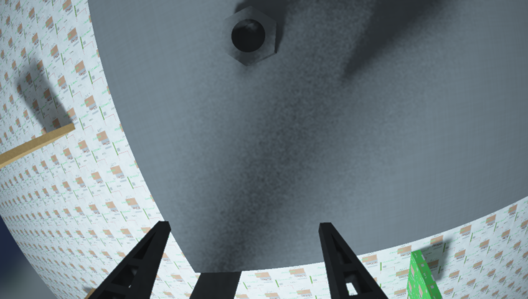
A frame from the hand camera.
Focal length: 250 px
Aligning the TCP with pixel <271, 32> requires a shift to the right.
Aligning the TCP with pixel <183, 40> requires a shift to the left.
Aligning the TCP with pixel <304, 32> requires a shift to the right.
